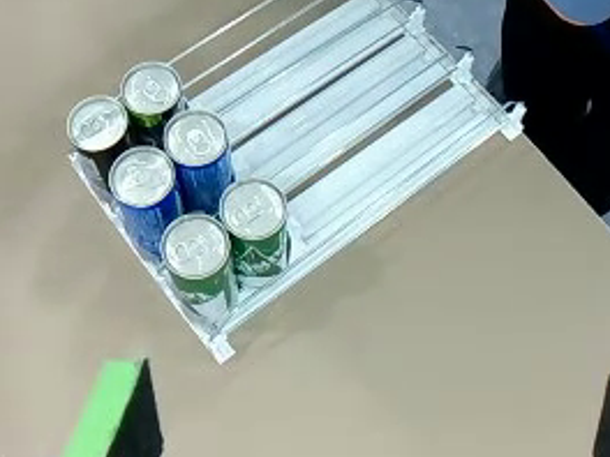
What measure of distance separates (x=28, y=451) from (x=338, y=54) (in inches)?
19.45

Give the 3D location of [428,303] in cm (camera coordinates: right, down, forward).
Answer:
(11.2, 6.9, 75.3)

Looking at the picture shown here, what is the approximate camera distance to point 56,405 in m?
0.713

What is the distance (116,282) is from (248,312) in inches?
5.01

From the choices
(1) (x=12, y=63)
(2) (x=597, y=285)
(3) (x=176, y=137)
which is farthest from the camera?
(1) (x=12, y=63)

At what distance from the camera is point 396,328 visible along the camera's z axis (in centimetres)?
74.3

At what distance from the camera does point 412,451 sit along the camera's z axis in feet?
2.308

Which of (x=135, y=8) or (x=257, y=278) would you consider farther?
(x=135, y=8)

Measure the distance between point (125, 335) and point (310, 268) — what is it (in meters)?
0.179

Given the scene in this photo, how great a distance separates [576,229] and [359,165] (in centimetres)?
22.2

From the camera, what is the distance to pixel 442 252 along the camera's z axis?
770mm

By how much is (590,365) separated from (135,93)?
1.557 ft

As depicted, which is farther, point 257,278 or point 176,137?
point 257,278

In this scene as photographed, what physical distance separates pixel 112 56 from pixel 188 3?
102 mm

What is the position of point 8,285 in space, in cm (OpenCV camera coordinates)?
(-28.0, 5.6, 75.2)

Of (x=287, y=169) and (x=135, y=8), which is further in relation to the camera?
(x=135, y=8)

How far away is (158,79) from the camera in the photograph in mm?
692

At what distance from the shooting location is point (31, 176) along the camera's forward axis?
2.600 feet

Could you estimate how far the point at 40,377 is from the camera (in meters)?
0.720

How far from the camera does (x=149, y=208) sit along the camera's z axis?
63.9 centimetres

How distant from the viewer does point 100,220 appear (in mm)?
777

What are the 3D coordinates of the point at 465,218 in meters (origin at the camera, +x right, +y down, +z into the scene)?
(0.153, -0.009, 0.784)

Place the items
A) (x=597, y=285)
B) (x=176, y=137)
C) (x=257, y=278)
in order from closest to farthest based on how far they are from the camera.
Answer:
(x=176, y=137)
(x=257, y=278)
(x=597, y=285)
